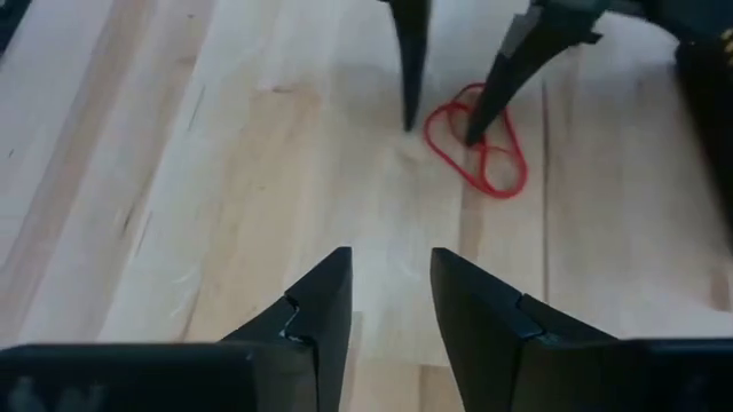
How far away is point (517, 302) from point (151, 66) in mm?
266

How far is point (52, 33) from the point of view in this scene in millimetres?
260

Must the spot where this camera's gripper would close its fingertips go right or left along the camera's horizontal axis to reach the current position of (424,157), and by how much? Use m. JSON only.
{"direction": "right", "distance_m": 0.023}

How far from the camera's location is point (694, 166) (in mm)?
201

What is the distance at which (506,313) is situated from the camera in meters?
0.069

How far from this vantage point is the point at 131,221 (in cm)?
21.0

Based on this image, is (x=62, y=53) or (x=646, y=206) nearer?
(x=646, y=206)

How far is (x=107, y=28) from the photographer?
259 mm

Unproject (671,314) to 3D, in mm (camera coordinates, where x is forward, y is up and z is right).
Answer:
(178, -53, 147)

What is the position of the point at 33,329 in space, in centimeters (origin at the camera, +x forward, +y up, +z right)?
(19.4, -6.5, -17.3)

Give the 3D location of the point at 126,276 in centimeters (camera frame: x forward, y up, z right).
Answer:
(20.0, -3.9, -12.9)

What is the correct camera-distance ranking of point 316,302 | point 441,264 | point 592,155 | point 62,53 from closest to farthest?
point 316,302 → point 441,264 → point 592,155 → point 62,53

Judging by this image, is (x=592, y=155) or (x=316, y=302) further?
(x=592, y=155)

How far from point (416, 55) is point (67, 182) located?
215 mm

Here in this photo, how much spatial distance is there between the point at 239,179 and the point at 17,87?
174 mm

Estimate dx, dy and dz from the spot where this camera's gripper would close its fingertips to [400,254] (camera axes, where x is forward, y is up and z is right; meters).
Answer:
(0.086, -0.008, 0.008)

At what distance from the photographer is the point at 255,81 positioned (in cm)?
23.6

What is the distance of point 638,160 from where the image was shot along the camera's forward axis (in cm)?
20.4

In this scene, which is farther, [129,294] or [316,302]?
[129,294]

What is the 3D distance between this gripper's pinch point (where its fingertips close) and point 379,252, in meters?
0.087

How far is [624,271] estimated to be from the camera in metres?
0.185

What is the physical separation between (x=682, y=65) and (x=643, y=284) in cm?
13.3

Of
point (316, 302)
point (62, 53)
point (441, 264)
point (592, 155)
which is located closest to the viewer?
point (316, 302)

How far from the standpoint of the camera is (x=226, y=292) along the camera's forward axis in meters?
0.194

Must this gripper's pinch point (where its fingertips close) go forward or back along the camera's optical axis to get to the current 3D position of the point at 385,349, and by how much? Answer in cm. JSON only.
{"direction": "forward", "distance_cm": 7.2}

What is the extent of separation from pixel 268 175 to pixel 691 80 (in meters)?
0.245

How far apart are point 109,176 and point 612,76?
1.003 ft
